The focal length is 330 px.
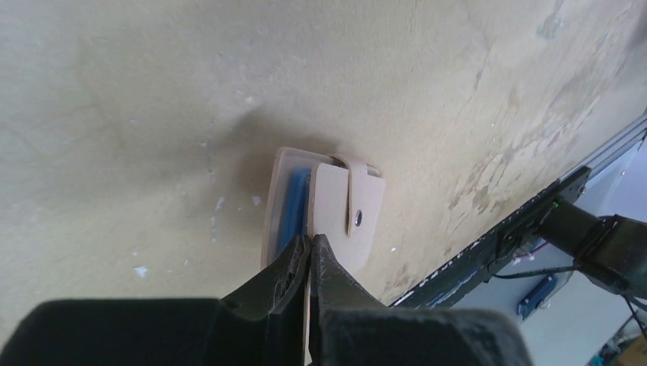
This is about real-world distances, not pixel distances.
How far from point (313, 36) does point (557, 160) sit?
0.414 meters

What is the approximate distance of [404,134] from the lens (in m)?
0.234

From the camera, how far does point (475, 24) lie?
0.216 metres

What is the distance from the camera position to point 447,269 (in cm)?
40.4

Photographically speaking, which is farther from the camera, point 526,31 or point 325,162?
point 526,31

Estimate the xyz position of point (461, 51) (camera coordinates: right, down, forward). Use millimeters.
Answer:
(90, -92, 221)

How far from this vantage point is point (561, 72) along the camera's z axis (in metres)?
0.314

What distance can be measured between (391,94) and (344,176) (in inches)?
2.87

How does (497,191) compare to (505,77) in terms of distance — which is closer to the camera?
(505,77)

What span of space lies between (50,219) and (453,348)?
16.8 centimetres

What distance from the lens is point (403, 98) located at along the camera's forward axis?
21.4 cm

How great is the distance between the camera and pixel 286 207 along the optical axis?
0.156m

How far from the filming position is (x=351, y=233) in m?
0.190

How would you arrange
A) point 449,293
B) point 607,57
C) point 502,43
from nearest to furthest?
point 502,43 → point 607,57 → point 449,293

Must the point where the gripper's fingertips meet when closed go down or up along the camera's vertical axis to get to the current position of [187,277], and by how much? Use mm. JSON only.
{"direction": "down", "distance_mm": 29}

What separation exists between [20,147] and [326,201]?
0.395 ft

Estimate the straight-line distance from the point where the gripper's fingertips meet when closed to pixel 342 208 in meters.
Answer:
0.032

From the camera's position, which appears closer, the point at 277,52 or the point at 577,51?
the point at 277,52

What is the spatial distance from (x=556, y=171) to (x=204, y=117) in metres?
0.477

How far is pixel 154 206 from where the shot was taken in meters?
0.159

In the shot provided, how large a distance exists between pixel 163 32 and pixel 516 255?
55.4 cm

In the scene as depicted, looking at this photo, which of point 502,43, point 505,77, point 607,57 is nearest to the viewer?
point 502,43

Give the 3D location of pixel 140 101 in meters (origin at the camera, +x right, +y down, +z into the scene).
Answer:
(-0.077, -0.035, 0.133)

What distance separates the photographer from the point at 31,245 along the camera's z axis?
0.453 feet

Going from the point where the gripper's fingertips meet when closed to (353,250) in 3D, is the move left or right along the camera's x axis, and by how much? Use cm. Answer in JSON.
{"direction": "right", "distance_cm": 2.3}

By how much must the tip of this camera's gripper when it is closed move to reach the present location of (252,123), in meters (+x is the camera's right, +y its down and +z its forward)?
(-0.031, -0.056, 0.017)

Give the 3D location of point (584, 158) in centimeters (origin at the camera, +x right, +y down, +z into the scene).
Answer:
(38.6, -4.2, 48.8)
